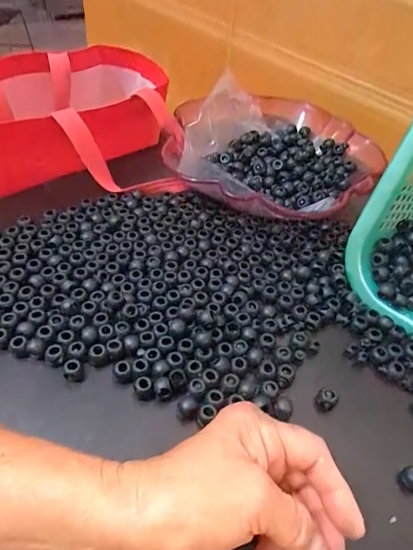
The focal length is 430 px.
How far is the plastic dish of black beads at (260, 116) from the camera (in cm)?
50.9
